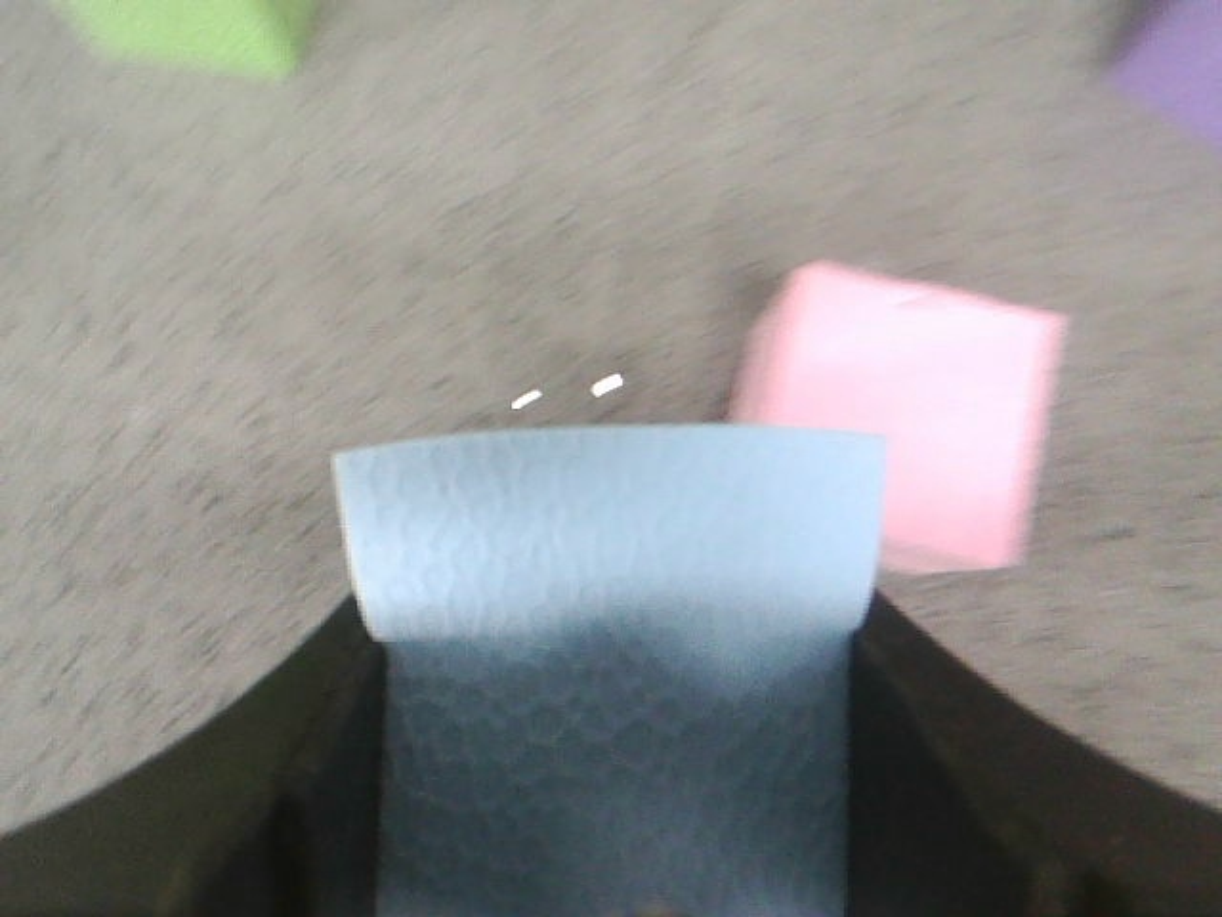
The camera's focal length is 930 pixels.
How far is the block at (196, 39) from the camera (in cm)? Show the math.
True span: about 6.4 cm
Edge pixels: (90, 39), (306, 39)
Span in pixels = 306 - 90 = 216 px
Depth = focal length * true span / span in pixels = 930 * 6.4 / 216 = 27.6 cm
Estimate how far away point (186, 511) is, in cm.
26.9
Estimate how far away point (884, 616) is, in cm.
10.2
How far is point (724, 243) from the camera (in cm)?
28.9
